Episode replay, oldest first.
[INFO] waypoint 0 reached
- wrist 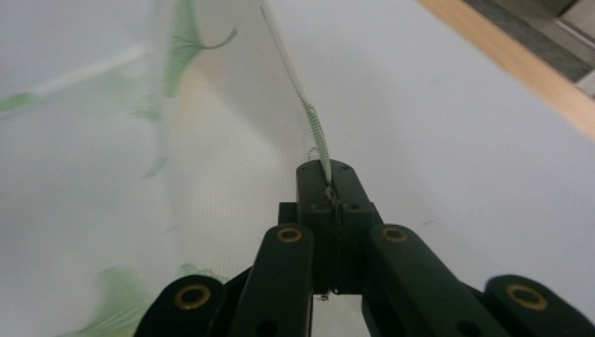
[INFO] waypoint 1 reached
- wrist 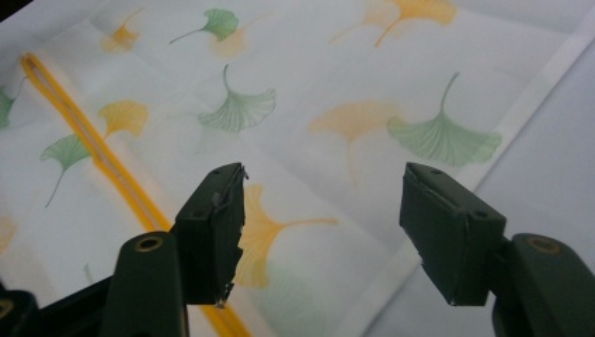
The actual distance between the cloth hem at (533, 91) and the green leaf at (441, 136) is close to six centimetres.
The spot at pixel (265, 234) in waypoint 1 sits sixteen centimetres from the camera.
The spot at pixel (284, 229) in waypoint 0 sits seven centimetres from the camera.
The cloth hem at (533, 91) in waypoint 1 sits seventeen centimetres from the camera.
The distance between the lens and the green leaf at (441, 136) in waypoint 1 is seventeen centimetres.
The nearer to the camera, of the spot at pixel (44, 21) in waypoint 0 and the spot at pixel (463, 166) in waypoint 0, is the spot at pixel (463, 166) in waypoint 0.
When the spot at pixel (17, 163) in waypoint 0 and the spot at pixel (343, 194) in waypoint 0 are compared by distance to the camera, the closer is the spot at pixel (343, 194) in waypoint 0.
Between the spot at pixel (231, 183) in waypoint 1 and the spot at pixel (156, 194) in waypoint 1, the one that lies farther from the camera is the spot at pixel (156, 194) in waypoint 1.
